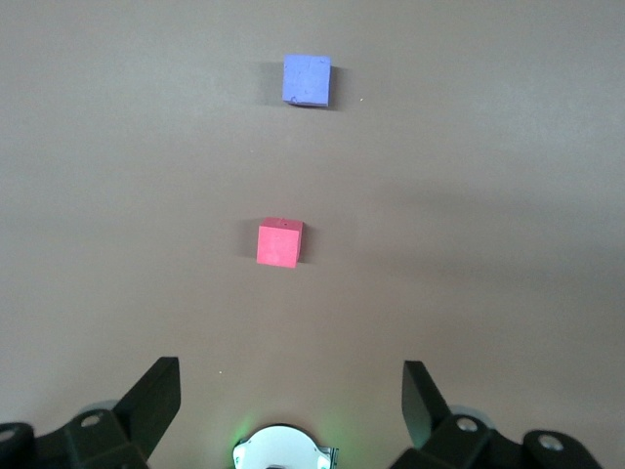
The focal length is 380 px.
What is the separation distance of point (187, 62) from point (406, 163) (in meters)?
0.36

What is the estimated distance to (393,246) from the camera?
0.62 m

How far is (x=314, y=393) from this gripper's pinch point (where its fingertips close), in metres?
0.58

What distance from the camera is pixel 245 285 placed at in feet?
2.13

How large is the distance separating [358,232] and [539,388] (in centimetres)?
43.5

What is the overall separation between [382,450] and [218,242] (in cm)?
50.6

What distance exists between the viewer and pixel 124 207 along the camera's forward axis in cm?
62.4

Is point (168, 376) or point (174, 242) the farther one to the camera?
point (174, 242)

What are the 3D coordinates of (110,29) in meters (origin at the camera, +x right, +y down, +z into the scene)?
(-0.302, -0.308, 0.552)

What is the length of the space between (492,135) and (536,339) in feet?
1.17

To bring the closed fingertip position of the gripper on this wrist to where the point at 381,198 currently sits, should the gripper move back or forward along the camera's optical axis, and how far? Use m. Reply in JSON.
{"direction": "forward", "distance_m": 0.433}

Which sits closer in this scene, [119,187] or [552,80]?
[552,80]

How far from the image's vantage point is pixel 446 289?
63.1 cm

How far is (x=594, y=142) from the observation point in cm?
55.8

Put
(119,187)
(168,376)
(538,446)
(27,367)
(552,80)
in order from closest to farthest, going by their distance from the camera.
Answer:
(538,446) < (168,376) < (552,80) < (119,187) < (27,367)

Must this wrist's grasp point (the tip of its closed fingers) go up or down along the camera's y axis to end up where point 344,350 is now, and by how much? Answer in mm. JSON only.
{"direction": "down", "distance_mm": 136}

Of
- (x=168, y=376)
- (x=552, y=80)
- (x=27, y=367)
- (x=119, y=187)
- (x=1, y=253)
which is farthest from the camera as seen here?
(x=27, y=367)

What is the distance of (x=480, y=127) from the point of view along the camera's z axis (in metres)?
0.56

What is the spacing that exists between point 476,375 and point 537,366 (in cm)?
10.6

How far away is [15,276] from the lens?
66.7 centimetres

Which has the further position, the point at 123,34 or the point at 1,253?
the point at 1,253

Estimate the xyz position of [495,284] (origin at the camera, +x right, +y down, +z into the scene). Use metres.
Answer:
(0.298, 0.076, 0.624)

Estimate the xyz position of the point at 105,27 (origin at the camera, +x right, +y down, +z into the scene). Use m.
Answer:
(-0.309, -0.310, 0.552)

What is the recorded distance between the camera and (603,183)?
0.57 metres

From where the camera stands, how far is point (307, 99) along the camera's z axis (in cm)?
51.0

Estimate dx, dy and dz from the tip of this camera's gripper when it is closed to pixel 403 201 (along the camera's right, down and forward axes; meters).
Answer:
(0.149, -0.120, 0.432)

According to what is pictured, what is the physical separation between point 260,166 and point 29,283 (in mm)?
472
